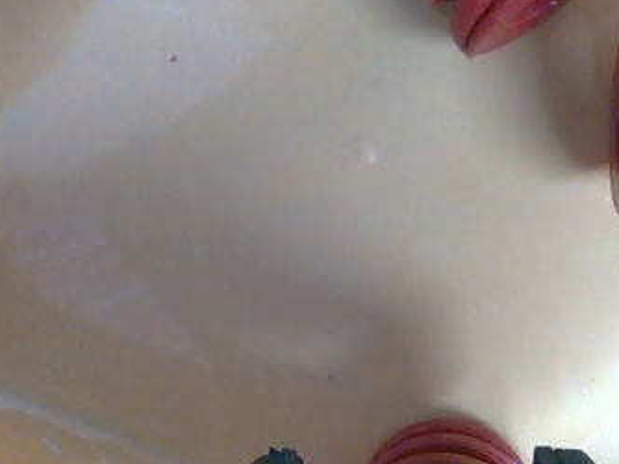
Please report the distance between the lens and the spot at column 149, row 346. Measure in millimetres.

136 millimetres

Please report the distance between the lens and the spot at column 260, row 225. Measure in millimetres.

128 millimetres

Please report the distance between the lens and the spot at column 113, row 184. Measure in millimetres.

135 millimetres

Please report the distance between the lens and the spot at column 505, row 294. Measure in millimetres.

117 millimetres

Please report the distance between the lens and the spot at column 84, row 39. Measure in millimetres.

134 millimetres

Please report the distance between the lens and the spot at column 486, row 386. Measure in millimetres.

119 millimetres

